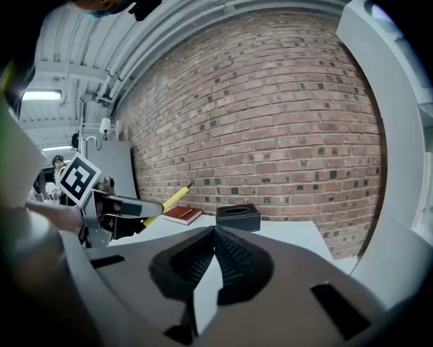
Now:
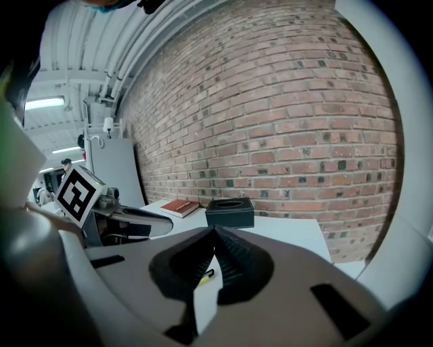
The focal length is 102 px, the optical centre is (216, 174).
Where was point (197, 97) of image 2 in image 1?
[205, 108]
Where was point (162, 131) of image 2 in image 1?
[164, 137]
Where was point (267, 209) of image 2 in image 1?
[269, 214]
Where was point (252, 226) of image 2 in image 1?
[258, 229]
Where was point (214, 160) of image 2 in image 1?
[219, 169]
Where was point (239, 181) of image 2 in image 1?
[243, 189]
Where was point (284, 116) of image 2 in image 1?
[286, 132]
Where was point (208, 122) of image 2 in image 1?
[216, 132]
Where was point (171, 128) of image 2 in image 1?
[175, 135]
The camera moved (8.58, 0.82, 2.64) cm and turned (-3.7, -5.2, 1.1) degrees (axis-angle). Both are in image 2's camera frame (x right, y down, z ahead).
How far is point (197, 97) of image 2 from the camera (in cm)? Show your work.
In image 1: (205, 108)
Lens distortion: too large to triangulate
Depth ≈ 52.3 cm
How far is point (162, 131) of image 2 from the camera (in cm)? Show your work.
In image 1: (164, 137)
Lens distortion: too large to triangulate
Depth ≈ 74.4 cm
